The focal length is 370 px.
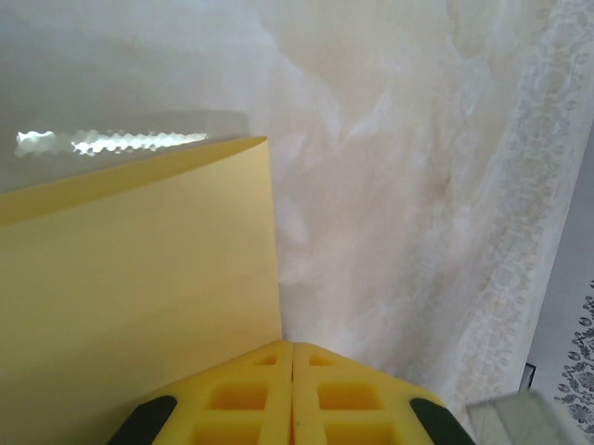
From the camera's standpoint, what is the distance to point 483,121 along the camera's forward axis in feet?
0.51

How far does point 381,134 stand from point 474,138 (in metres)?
0.07

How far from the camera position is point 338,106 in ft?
0.28

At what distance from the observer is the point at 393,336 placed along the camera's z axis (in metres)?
0.14

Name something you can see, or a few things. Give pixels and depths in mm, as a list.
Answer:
- paper (140, 277): 58 mm

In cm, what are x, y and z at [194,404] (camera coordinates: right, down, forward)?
(-1.6, 3.0, 6.1)

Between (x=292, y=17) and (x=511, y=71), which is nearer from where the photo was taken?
(x=292, y=17)

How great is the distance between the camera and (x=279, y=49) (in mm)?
70

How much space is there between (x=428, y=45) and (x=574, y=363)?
64.2 centimetres

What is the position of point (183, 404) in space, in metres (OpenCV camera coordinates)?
(-0.018, 0.030, 0.060)

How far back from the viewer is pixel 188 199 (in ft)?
0.20

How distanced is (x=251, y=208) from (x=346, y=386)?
39mm

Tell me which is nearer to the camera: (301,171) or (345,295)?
(301,171)

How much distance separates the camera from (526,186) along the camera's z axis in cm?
24.5

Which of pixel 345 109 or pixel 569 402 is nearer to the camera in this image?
pixel 345 109

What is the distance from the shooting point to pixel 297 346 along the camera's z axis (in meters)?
0.09

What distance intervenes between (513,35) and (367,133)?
11.4cm

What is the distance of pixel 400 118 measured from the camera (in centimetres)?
10.7
